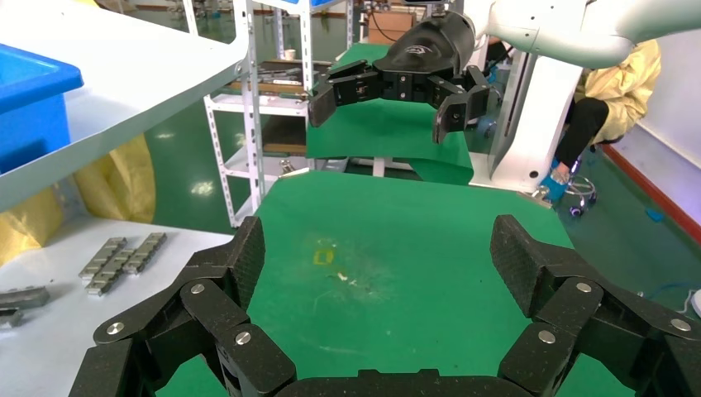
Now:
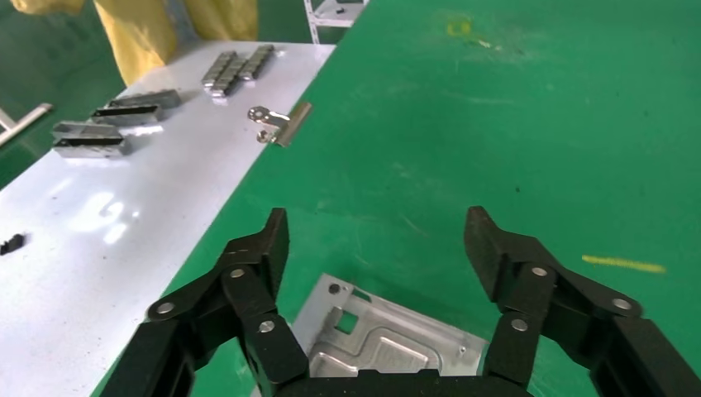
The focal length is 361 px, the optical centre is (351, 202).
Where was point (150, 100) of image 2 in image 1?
[10, 301]
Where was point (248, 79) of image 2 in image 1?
[132, 274]
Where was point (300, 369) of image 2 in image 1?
on the gripper
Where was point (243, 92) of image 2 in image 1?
[123, 288]
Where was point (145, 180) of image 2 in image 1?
out of view
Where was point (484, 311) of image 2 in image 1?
out of view
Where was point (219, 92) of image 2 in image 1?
[96, 290]
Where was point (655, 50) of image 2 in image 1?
[468, 291]
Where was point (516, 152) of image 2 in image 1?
out of view
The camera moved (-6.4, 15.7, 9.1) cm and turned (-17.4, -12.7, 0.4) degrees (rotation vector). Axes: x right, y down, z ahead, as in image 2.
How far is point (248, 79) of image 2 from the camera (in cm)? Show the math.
Same point in image 1: (132, 274)
Lens distortion: small
With the camera's turn undone = (132, 274) rotated by (17.4, 12.7, -0.4) degrees = (232, 162)
Parallax in y = 162 - 79 = 83 px
Pixels from centre = 162 - 202 = -40 px
Depth = (focal length * move down - pixels from centre * move ahead) / parallax = (361 * 15.7 - (-40) * 9.1) / 83 = (5667.7 - (-364)) / 83 = 6031.7 / 83 = 72.7 cm
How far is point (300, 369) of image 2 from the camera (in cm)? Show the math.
Same point in image 1: it moves with the camera, so can't triangulate
Depth by eye ~ 8.0 cm
